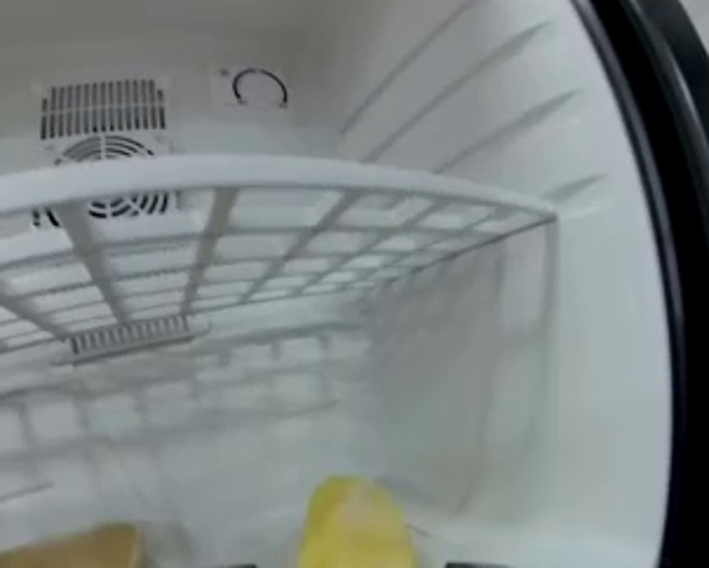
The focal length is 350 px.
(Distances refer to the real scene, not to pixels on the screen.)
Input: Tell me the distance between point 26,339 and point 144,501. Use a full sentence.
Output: A string stretched from point 26,339 to point 144,501 would measure 4.8 inches.
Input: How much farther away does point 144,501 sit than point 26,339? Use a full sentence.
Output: Seen from the camera, point 144,501 lies further off than point 26,339 by about 1.1 inches.
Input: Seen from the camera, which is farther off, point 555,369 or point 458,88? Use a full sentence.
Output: Given point 555,369 and point 458,88, the farther one from the lens is point 458,88.
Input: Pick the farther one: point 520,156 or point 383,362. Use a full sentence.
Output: In this photo, of point 520,156 and point 383,362, the more distant one is point 383,362.
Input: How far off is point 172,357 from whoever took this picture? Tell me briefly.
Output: Measured from the camera, point 172,357 is 8.4 inches away.
